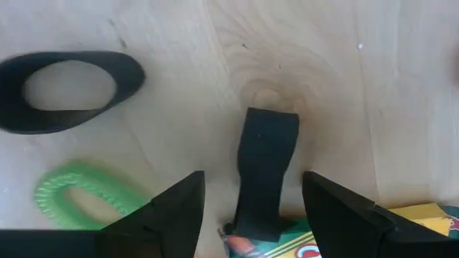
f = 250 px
Distance between end-effector fingertips and the black clip at pixel <263, 175>? (Unit: mm)
=> 22 millimeters.
fingertips—the green coil at pixel <81, 196> distance? (Unit: mm)
=> 84 millimeters.
